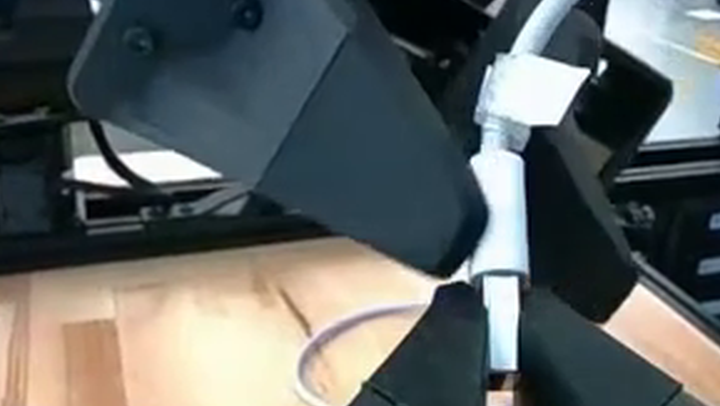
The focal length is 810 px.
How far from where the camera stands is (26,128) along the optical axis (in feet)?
1.55

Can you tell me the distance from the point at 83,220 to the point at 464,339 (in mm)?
466

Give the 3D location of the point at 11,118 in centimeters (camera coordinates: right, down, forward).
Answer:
(-19.6, -4.8, 46.8)

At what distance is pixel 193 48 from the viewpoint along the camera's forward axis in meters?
0.14

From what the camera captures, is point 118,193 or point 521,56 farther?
point 118,193

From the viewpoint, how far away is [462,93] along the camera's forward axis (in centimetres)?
16.6

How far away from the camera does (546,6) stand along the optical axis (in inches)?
4.60

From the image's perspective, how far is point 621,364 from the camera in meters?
0.08

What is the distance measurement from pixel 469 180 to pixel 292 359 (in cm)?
33.4

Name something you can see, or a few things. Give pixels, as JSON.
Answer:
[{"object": "white USB cable", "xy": [502, 225]}]

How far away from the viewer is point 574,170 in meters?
0.13

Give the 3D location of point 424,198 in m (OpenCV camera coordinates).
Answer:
(0.009, -0.001, 0.107)

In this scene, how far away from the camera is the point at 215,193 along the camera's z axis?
54.2 cm

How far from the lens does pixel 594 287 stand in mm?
123

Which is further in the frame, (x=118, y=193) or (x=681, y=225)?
(x=681, y=225)

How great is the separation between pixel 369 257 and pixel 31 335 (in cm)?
20.4

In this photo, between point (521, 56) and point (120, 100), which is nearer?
point (521, 56)

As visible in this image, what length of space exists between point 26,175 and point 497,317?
0.44 metres
